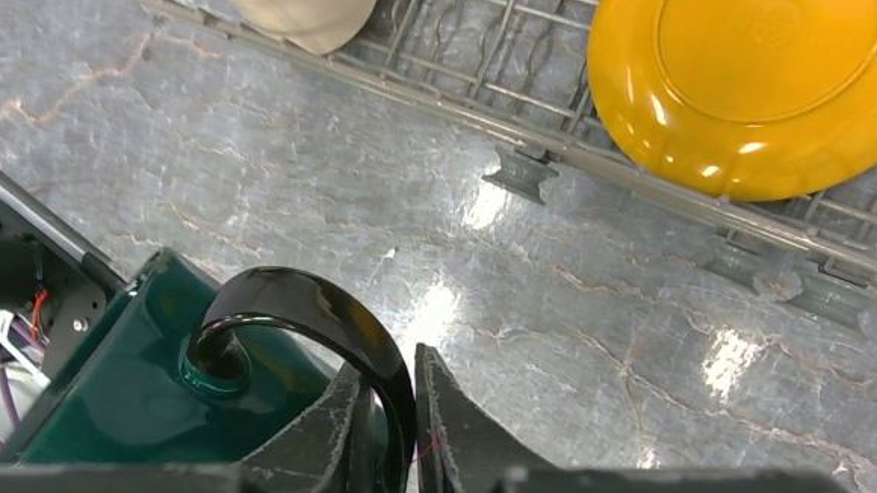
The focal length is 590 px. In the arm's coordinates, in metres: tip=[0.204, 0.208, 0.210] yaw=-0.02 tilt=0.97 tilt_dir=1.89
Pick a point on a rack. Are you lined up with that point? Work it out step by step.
Rack: at (475, 34)
Spot straight below the gripper: (554, 320)
Offset right in the image: about -0.040 m
Offset up in the image: about 0.164 m
Image right, in the arm's axes = (cos(yaw), sin(yaw)) = (cos(-0.02), sin(-0.02)) = (1.000, -0.020)
Image up, in the arm's axes = (-sin(yaw), cos(yaw)) = (0.020, 1.000)
Move = offset right * image right + offset up * image up = -0.040 * (1.000, -0.020) + 0.164 * (0.020, 1.000) = (-0.037, 0.165) m
New position = tip + move = (0.204, 0.208) + (-0.037, 0.165) = (0.167, 0.373) m
Distance to move = sqrt((-0.037)^2 + 0.165^2) = 0.169 m
Lined up (within 0.02 m)? 0.169 >= 0.02, so no
